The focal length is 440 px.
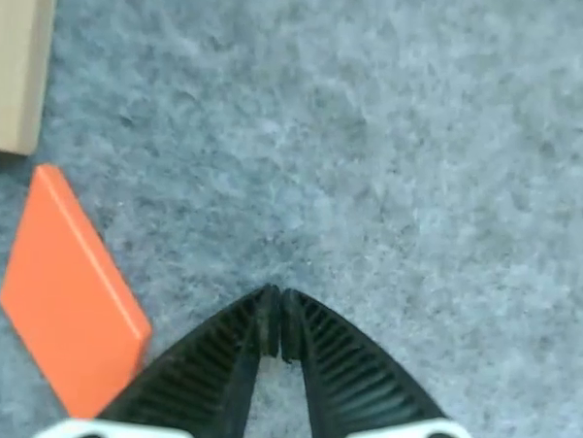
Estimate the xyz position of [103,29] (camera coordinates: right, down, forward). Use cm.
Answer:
(-4.8, -4.9, 11.4)

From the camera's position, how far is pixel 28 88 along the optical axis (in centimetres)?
10.8

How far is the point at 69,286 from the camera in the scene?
11.1 centimetres

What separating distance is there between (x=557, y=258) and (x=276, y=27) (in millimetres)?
102

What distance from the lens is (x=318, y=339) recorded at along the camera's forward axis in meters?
0.101

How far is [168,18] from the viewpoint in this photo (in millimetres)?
113

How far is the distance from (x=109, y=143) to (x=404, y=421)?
0.092 m

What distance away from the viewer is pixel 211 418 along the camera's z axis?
82 millimetres

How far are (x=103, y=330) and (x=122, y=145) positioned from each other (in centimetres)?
4.7

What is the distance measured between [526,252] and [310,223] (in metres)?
0.063

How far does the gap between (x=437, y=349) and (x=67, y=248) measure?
103 mm

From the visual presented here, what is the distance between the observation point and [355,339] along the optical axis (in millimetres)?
100

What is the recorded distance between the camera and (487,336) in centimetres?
12.6

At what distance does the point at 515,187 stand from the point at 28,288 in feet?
0.434

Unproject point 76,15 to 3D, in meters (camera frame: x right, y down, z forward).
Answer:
(-0.055, -0.052, 0.114)

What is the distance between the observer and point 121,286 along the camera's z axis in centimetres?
11.2

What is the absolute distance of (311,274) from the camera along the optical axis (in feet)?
0.400

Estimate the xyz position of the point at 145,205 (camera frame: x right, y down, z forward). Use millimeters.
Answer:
(-37, -3, 114)
